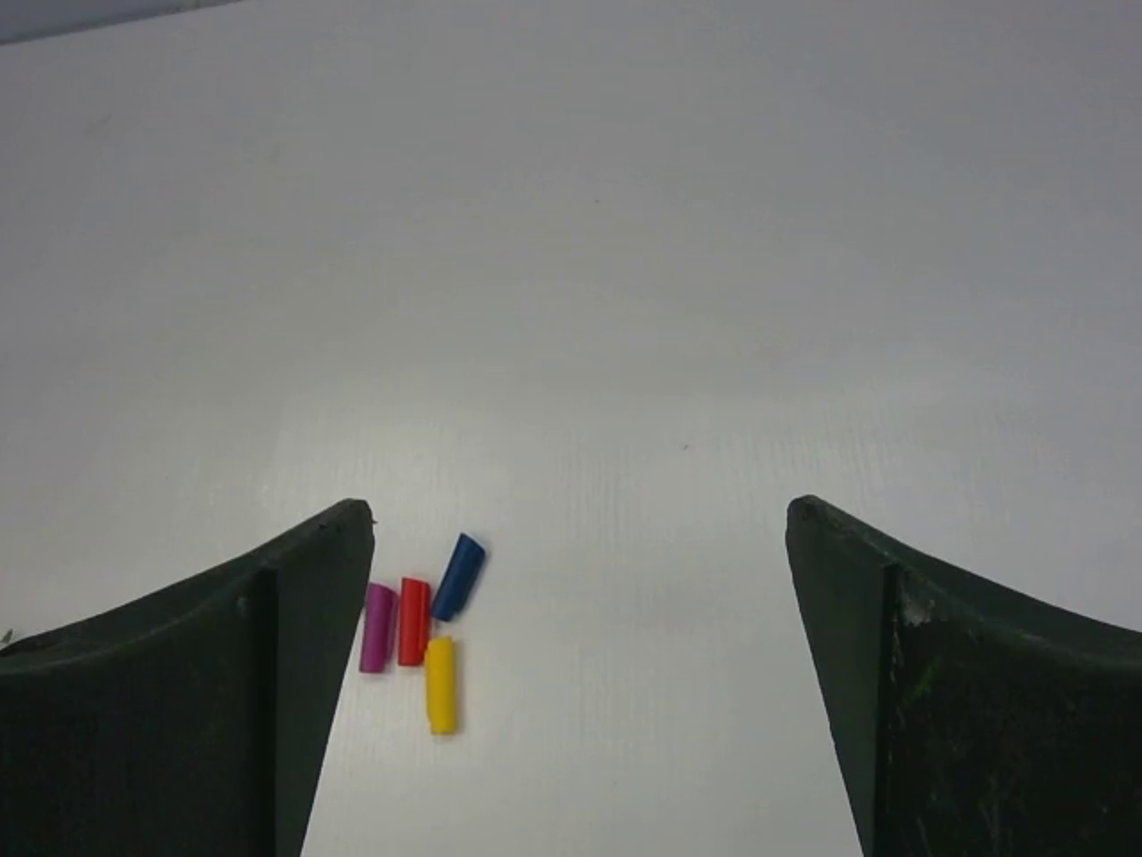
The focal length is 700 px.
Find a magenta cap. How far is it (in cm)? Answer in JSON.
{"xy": [377, 629], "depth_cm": 33.0}
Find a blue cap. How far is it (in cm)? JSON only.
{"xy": [459, 579], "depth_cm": 33.2}
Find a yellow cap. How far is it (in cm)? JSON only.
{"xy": [438, 684], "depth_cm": 31.5}
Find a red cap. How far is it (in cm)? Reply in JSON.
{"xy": [413, 622], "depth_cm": 32.8}
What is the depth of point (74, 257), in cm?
47.8
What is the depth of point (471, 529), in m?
0.348
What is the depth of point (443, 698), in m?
0.312
